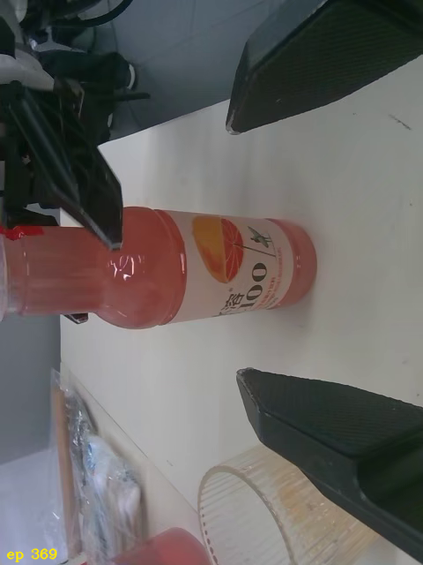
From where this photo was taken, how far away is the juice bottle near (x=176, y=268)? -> 16.2 cm
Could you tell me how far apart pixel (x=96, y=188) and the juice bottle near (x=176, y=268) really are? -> 4.9 cm
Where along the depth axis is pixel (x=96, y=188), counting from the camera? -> 13.9 cm
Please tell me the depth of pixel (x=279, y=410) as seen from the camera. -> 7.1 cm
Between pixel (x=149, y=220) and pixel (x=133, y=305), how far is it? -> 4.0 cm
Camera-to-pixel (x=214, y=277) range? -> 17.6 cm
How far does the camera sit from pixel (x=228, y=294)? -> 18.7 cm
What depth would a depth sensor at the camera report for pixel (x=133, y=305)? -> 16.0 cm
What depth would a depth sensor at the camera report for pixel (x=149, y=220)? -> 16.1 cm
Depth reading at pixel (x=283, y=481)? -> 15.6 cm
